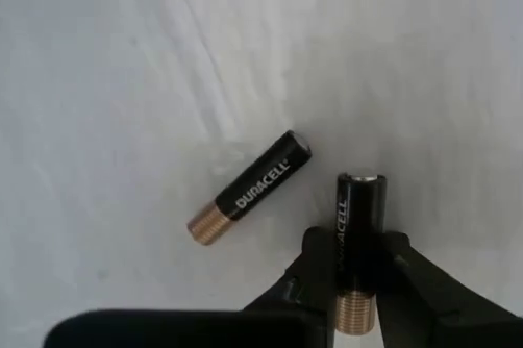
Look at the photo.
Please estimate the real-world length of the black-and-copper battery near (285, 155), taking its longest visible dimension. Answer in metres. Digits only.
0.046
